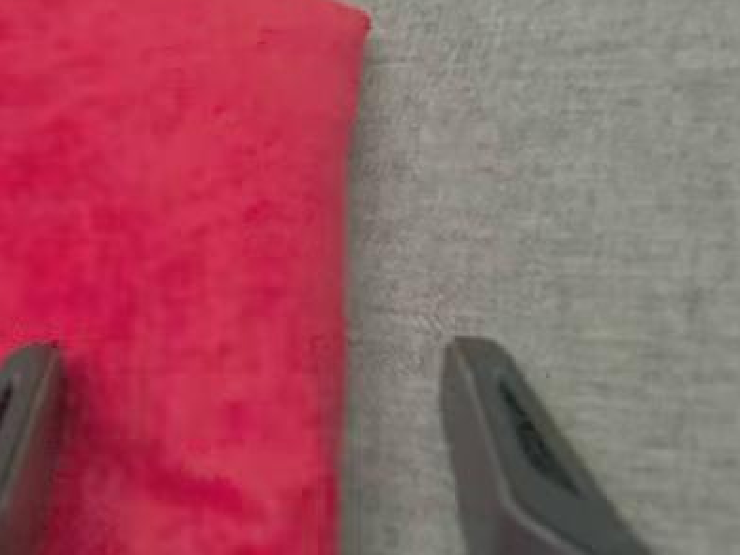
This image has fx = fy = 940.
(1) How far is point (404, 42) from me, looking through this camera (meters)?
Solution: 0.135 meters
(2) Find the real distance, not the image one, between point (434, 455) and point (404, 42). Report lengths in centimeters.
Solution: 6.3 centimeters
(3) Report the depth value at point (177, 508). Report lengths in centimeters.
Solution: 8.9 centimeters
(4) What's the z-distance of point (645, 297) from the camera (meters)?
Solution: 0.102 meters
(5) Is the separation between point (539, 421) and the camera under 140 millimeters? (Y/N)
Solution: Y
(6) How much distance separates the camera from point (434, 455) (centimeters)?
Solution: 9.8 centimeters
